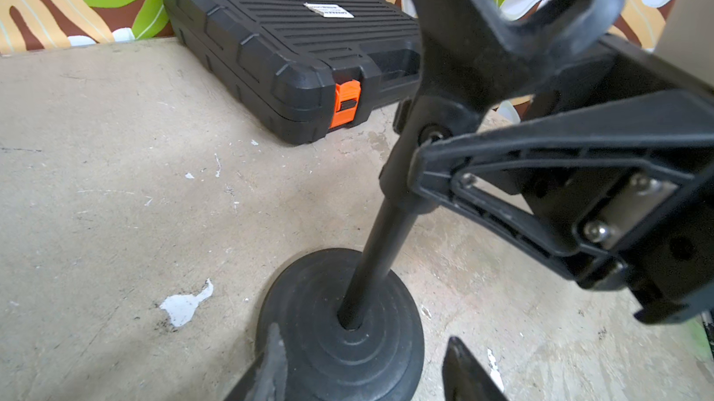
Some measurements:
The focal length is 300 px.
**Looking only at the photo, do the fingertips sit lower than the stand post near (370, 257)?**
Yes.

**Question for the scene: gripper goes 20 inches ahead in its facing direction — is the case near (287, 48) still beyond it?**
No.

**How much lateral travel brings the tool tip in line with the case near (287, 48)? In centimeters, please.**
Estimate: 8 centimeters to the left.

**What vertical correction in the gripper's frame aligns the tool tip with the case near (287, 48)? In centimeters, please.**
It's 7 centimeters up in the gripper's frame.

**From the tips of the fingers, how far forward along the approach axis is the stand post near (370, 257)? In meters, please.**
Still 0.05 meters.

